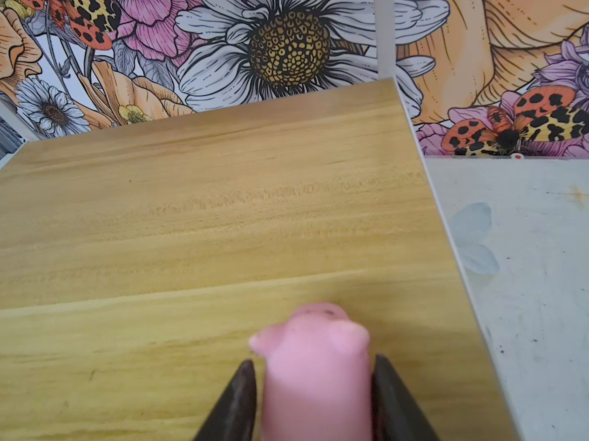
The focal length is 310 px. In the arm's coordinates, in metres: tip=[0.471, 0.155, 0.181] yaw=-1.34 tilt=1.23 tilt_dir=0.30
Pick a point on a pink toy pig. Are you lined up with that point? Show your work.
Pink toy pig: pixel (318, 403)
Going straight down, the gripper lands at: (310, 376)
Gap right in the picture: about 0.004 m
Gap up in the picture: about -0.009 m
Picture right, in the arm's axes = (cos(yaw), sin(yaw)) = (cos(-1.34), sin(-1.34)) = (0.229, -0.973)
Picture up, in the arm's axes = (-sin(yaw), cos(yaw)) = (0.973, 0.229)
Move = gap right * picture right + gap up * picture up = 0.004 * (0.229, -0.973) + (-0.009) * (0.973, 0.229) = (-0.008, -0.006) m
New position = tip + move = (0.471, 0.155) + (-0.008, -0.006) = (0.463, 0.149) m
Distance to move = sqrt((-0.008)^2 + (-0.006)^2) = 0.010 m
Lined up (within 0.02 m)? 0.010 < 0.02, so yes
